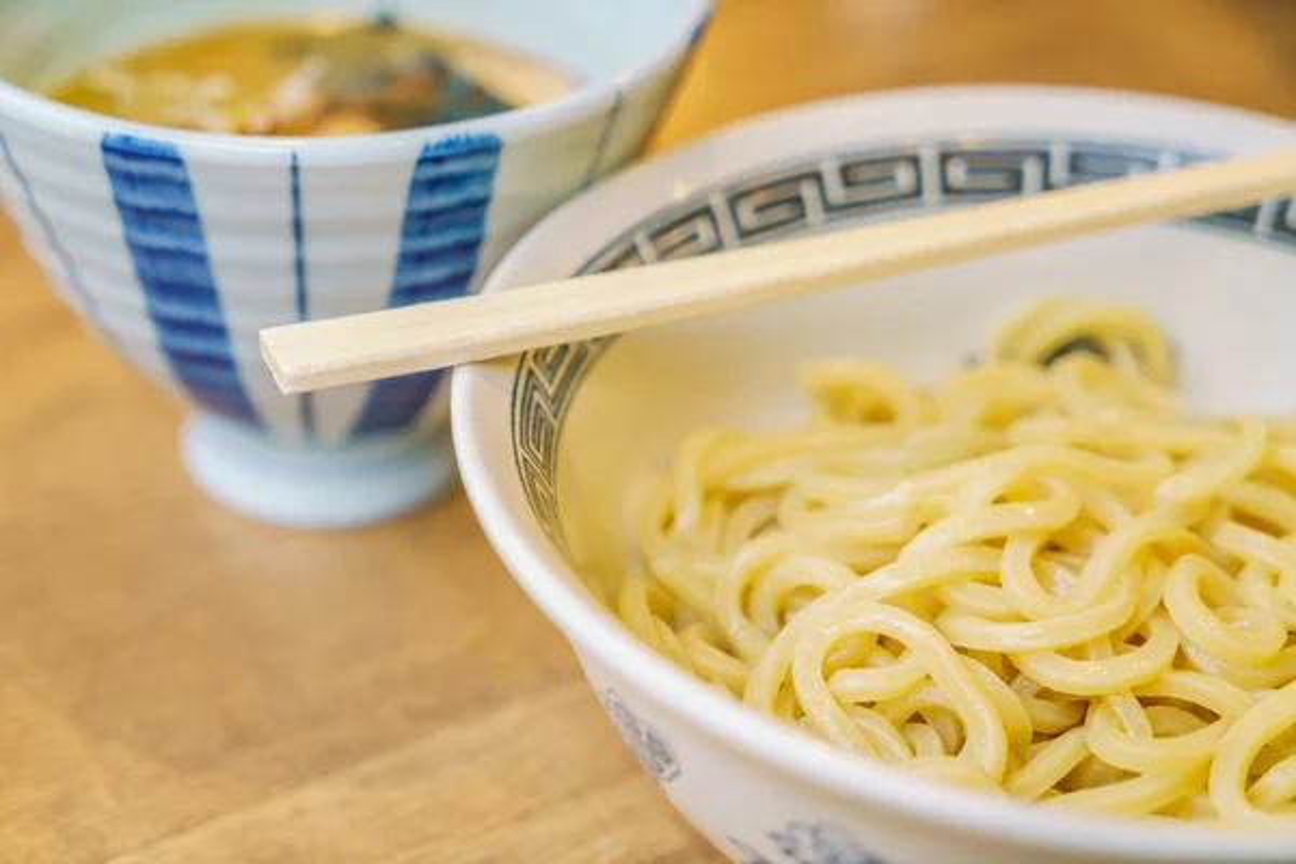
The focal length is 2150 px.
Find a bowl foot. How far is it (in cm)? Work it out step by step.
Pixel: (314, 476)
Endpoints: (184, 465), (450, 484)
Span in pixels = √((450 − 184)² + (484 − 465)²) = 267 px
Physical span ≈ 5.6 cm
Depth = focal length × physical span ÷ span in pixels = 2150 × 5.6 ÷ 267 = 45.1 cm
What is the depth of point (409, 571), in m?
0.442
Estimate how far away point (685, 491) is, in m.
0.420
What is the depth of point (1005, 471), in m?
0.398
